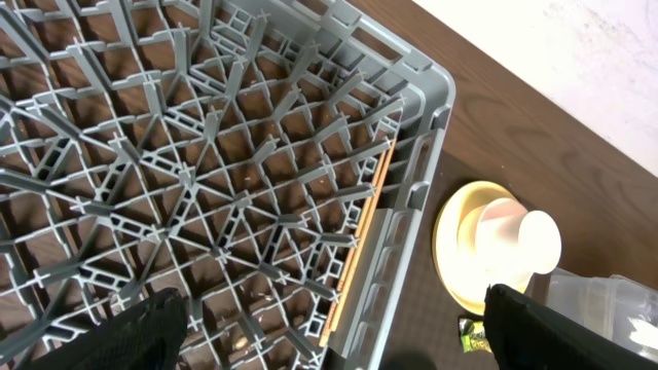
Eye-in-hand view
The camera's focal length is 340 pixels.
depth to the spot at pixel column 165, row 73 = 33.4 centimeters
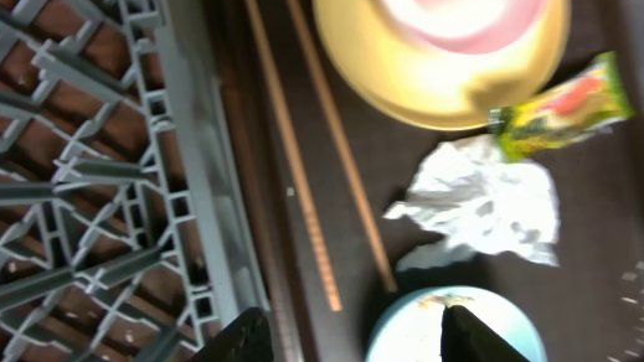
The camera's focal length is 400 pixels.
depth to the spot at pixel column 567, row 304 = 29.6 centimeters
